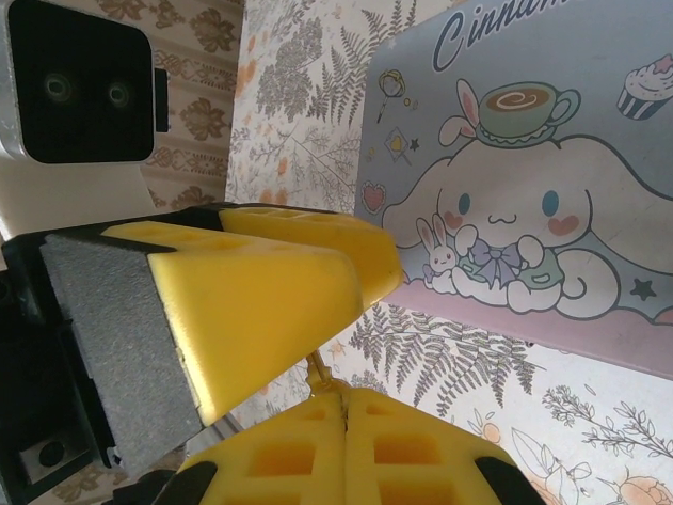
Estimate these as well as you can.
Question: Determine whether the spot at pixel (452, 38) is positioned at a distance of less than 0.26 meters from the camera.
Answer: Yes.

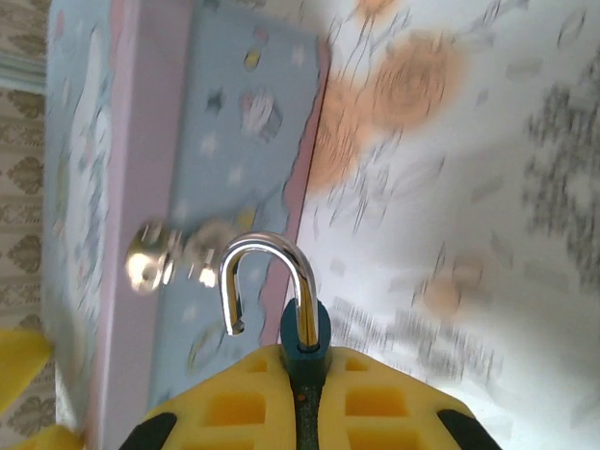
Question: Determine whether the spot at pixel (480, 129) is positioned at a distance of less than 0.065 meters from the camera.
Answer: No.

